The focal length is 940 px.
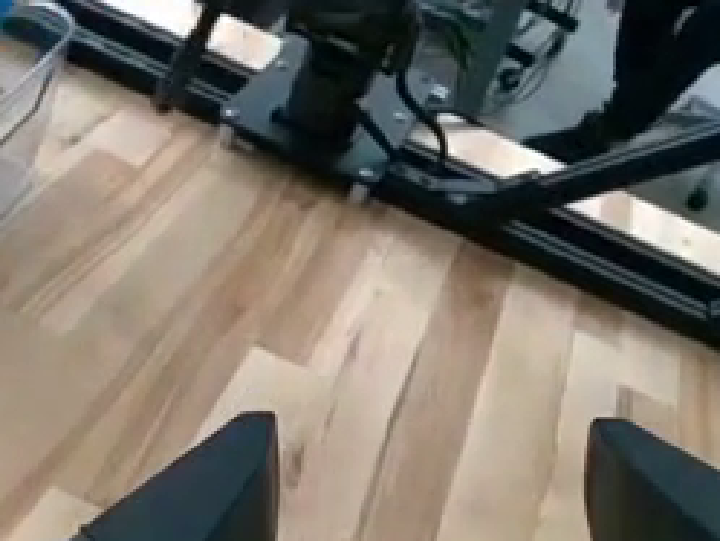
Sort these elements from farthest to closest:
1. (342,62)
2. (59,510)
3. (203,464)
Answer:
(342,62)
(59,510)
(203,464)

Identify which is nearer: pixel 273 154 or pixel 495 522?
pixel 495 522

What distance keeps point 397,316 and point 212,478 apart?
1.686 ft

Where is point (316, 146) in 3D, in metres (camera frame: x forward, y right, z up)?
(0.685, -0.032, 0.090)

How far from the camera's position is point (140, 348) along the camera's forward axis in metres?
0.51

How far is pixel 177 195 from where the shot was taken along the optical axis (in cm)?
62.6

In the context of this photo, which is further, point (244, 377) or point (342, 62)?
point (342, 62)

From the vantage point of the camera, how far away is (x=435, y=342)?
589mm

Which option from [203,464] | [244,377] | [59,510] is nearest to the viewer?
[203,464]

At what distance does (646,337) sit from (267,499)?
24.14 inches

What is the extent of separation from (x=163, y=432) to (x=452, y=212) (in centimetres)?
30.0

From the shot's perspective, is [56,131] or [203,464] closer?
[203,464]

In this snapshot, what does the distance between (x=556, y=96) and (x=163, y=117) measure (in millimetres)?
2300

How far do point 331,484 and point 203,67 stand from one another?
39.5cm

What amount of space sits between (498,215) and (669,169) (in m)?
0.12

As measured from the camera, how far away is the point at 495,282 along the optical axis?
2.174ft

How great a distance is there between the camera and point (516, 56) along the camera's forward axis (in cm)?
277.7

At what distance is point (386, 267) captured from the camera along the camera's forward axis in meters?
0.64

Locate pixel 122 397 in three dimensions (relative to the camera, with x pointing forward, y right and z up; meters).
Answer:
(0.477, -0.121, -0.065)

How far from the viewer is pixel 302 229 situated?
0.64 metres

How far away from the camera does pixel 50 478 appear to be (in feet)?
1.40

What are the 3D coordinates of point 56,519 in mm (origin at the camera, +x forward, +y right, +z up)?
(411, -134, -110)

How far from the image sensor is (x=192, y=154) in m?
0.67
